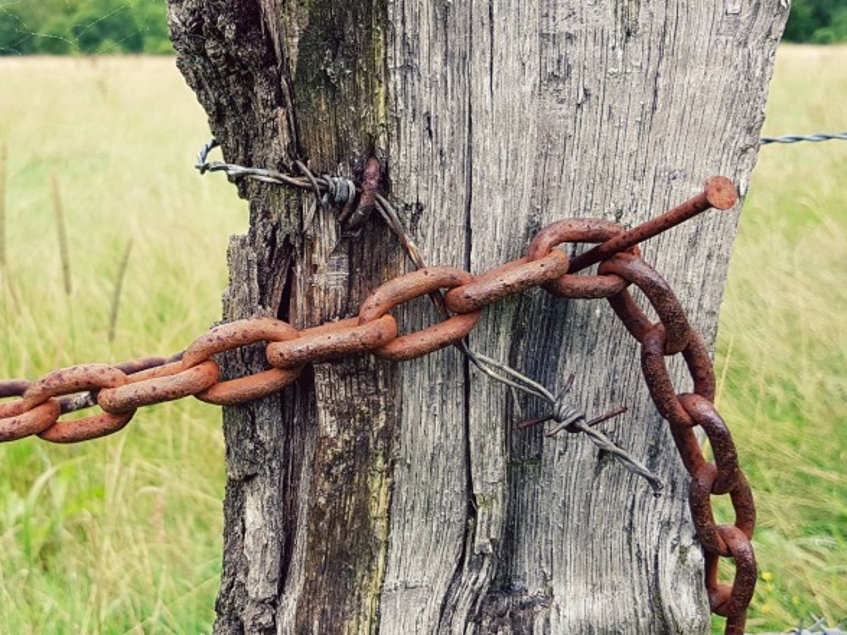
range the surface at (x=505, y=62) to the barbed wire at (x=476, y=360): 0.12 m
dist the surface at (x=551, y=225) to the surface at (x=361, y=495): 0.14 m
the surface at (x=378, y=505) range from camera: 0.62 m
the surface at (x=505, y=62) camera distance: 0.58 m
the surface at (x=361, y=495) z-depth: 0.62 m
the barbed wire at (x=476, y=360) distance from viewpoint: 0.60 m
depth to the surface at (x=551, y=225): 0.59 m
